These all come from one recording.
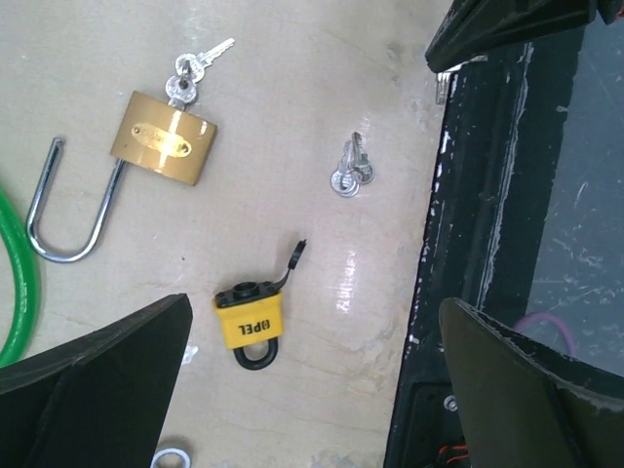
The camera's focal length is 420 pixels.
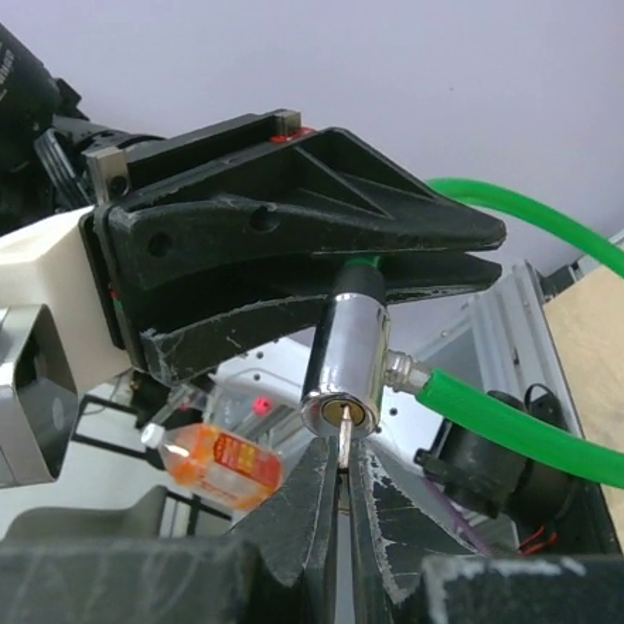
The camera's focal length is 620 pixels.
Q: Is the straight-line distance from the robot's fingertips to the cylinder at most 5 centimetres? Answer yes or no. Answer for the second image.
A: yes
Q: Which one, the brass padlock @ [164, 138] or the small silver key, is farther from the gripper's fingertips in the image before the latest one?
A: small silver key
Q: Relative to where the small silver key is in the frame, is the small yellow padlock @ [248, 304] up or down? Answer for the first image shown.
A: down
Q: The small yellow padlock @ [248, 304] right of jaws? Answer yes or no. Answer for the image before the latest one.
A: no
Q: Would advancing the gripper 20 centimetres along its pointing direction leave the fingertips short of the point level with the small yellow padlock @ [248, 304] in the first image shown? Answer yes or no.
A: no
